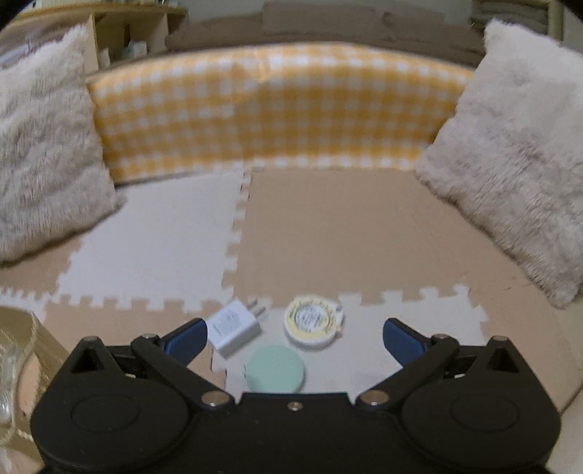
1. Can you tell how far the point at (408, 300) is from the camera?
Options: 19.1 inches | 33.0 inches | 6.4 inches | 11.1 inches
11.1 inches
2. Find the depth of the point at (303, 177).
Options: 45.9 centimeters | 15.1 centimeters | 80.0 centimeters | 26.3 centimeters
45.9 centimeters
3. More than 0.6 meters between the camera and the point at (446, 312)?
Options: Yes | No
No
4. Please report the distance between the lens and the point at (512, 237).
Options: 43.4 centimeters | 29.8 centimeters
29.8 centimeters
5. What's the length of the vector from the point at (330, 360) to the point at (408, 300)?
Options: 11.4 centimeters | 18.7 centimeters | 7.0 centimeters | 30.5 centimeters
11.4 centimeters
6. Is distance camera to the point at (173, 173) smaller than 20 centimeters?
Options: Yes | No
No
